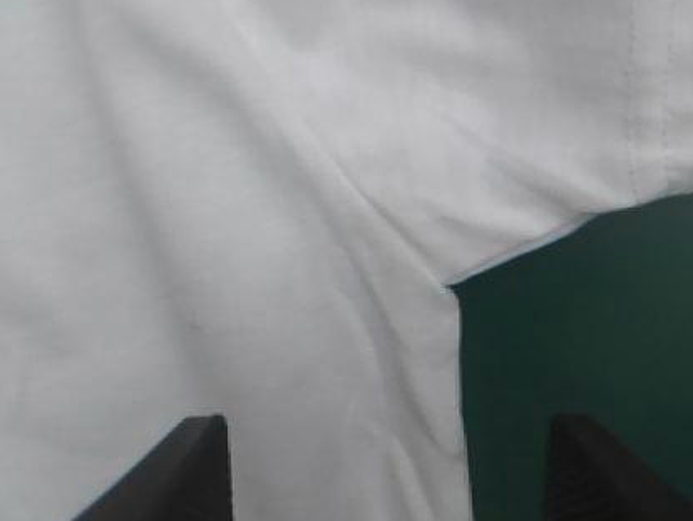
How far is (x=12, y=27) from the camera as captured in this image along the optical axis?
0.168 metres

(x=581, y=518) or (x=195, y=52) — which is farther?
(x=195, y=52)

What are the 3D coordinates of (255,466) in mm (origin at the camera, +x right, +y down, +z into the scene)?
(-20, 45, 181)

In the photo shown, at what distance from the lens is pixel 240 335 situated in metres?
0.176

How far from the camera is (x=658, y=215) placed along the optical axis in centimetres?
16.3

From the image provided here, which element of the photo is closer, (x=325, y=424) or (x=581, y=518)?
(x=581, y=518)

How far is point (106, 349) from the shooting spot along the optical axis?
0.588 ft

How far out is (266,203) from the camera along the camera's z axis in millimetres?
170

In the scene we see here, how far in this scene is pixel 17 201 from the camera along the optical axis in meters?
0.174

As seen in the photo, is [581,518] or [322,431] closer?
[581,518]

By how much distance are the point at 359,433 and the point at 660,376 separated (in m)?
0.064

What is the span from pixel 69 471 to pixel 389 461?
2.76 inches

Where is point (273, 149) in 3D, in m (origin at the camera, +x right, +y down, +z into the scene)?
(-0.015, -0.022, 0.168)

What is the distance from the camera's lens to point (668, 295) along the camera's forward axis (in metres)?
0.166

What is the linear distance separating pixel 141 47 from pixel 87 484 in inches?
3.72

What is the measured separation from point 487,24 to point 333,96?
0.033 meters

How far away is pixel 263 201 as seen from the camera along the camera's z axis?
0.557 feet

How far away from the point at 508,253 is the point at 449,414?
36 mm

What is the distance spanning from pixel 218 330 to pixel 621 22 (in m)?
0.102

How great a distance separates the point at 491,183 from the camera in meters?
0.164

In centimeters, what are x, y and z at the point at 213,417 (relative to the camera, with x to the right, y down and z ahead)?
(-1.9, 2.3, 12.0)
